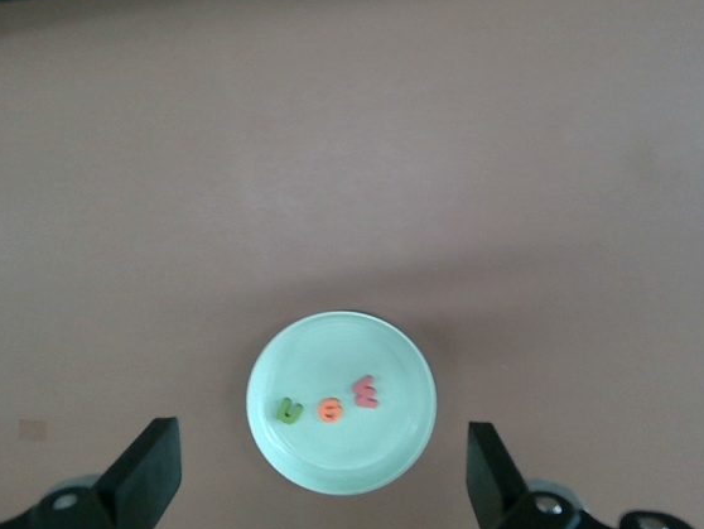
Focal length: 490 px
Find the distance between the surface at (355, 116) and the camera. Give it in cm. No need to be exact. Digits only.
52
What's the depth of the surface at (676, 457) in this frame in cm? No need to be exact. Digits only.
54
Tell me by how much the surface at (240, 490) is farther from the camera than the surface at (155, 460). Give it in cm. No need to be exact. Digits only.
42
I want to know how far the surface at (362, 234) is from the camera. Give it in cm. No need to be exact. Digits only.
53
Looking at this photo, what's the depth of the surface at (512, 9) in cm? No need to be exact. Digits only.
51
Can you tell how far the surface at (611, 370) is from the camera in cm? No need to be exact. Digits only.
54
